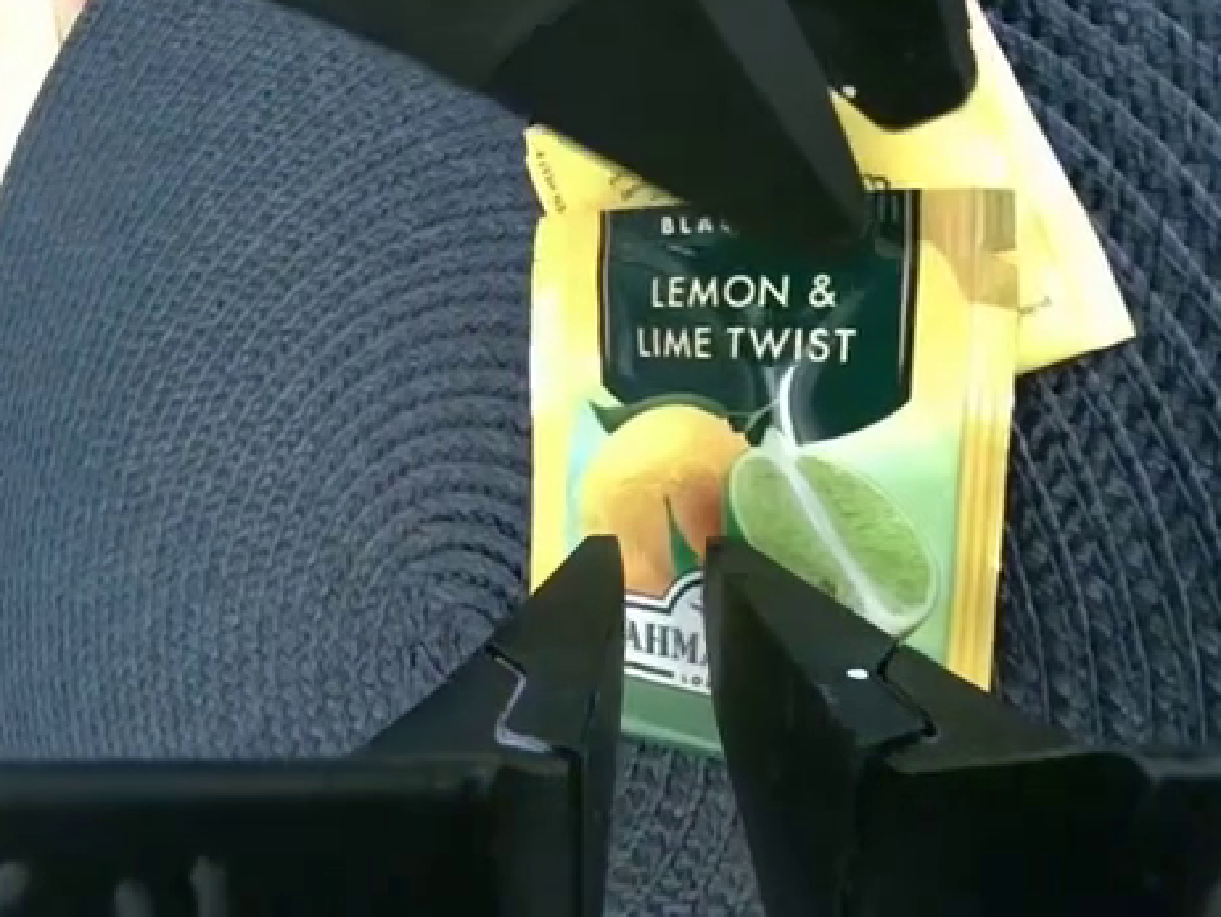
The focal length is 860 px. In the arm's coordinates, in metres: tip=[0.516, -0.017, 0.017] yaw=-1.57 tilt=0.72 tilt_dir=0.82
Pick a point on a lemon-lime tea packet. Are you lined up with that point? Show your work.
Lemon-lime tea packet: at (773, 455)
Spot straight below the gripper: (678, 584)
Gap right in the image ≈ 0.013 m
Gap up in the image ≈ 0.016 m
Image right, in the arm's axes = (cos(yaw), sin(yaw)) = (cos(-1.57), sin(-1.57)) = (0.001, -1.000)
Image up, in the arm's axes = (-sin(yaw), cos(yaw)) = (1.000, 0.001)
Move = gap right × image right + gap up × image up = 0.013 × (0.001, -1.000) + 0.016 × (1.000, 0.001) = (0.016, -0.013) m
Target = tip + move = (0.516, -0.017) + (0.016, -0.013) = (0.532, -0.030) m
Length of the move = √(0.016² + (-0.013)²) = 0.021 m
Lined up (within 0.02 m)? 0.021 ≥ 0.02, so no
